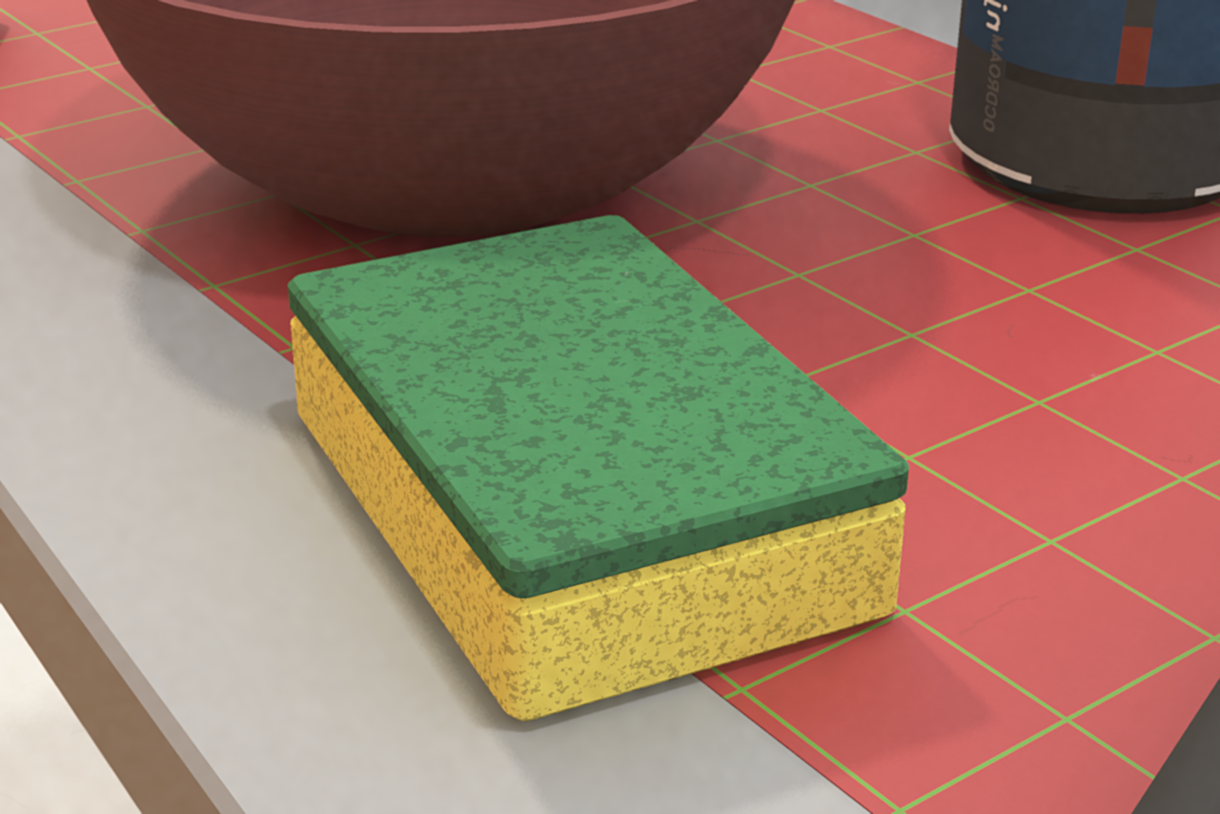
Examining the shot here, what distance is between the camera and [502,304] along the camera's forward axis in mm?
335

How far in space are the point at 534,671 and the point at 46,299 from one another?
0.166m

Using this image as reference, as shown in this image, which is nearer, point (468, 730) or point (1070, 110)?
point (468, 730)

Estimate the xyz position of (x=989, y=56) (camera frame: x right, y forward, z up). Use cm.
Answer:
(8.1, 43.3, 7.5)

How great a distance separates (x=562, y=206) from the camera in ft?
1.338

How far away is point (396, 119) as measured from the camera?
37.0cm

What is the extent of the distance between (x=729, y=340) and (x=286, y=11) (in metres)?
0.199

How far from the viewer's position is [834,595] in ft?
0.971

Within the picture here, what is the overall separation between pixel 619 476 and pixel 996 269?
0.150 metres

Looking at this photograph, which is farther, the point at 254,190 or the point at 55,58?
the point at 55,58

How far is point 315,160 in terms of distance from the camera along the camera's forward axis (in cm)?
38.4

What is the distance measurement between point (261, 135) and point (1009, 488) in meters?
0.154

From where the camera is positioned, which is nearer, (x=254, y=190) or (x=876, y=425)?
(x=876, y=425)

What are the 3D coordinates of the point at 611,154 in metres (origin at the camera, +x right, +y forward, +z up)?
(0.000, 0.392, 0.049)

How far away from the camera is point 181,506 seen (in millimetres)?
332

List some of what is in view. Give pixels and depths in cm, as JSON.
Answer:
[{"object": "sponge", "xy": [593, 461], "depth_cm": 29.1}]

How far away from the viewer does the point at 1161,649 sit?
0.982 feet

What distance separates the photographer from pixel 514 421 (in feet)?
0.988
